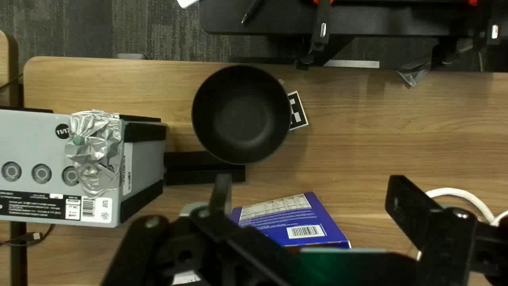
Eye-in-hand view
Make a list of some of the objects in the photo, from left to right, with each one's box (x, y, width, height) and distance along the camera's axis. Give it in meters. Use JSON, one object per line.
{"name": "gray metal device", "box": [0, 109, 167, 118], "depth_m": 0.366}
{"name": "black plastic bar", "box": [10, 221, 18, 65], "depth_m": 0.585}
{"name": "white paper", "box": [81, 196, 32, 27], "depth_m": 0.368}
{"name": "white paper", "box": [121, 143, 12, 52], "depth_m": 0.394}
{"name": "black plastic bar", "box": [164, 151, 82, 35], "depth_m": 0.565}
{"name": "black bowl", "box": [192, 66, 99, 98], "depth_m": 0.562}
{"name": "blue cardboard box", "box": [231, 192, 120, 57], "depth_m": 0.438}
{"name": "white cable", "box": [416, 187, 92, 74], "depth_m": 0.574}

